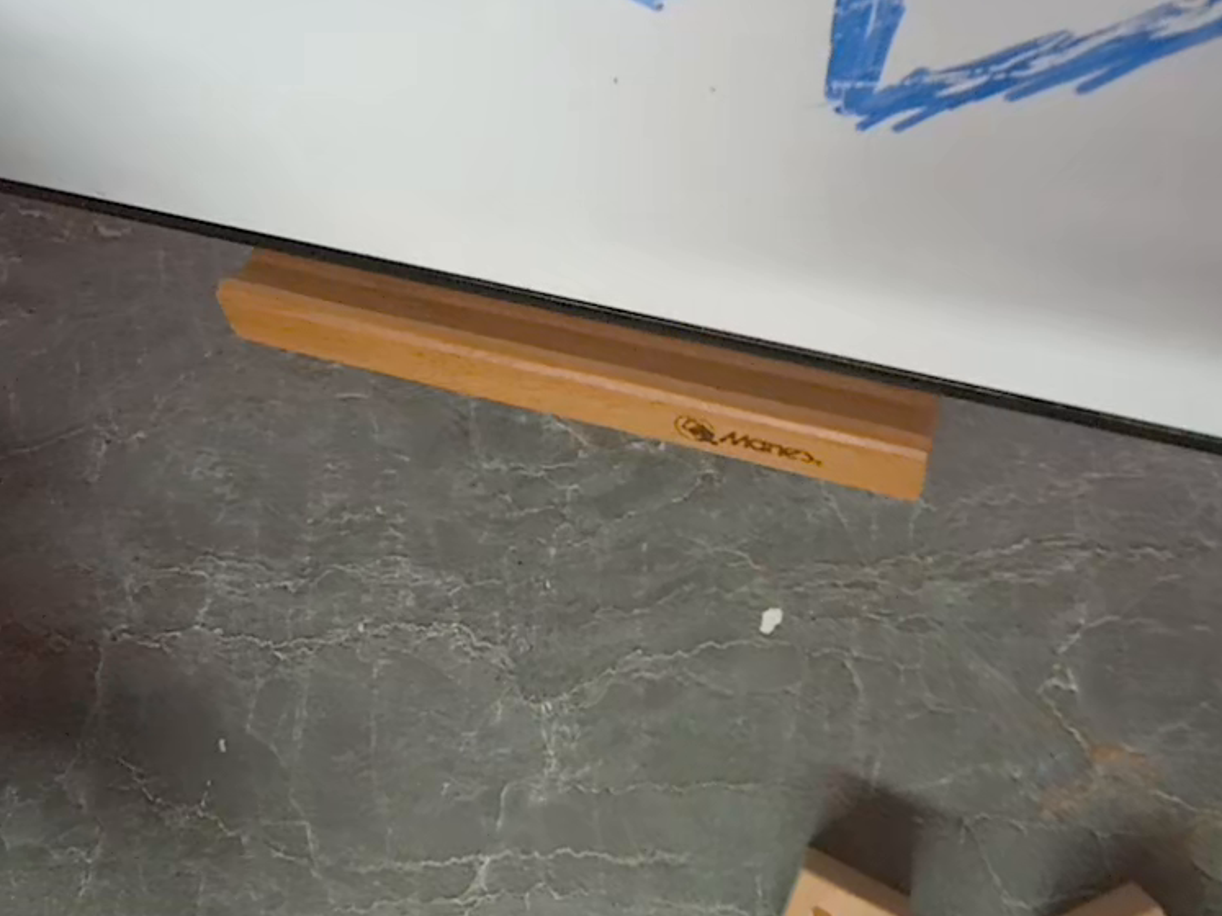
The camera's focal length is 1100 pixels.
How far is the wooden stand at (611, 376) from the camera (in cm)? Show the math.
Real size ≈ 18.9 cm
Opposite edges: (221, 286), (929, 449)
Apparent size = √((929 - 221)² + (449 - 286)²) = 727 px
Distance from the camera = focal length × real size / apparent size = 1100 × 18.9 / 727 = 28.6 cm
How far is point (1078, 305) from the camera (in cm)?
23.2
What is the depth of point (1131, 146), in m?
0.199
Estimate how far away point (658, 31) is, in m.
0.211
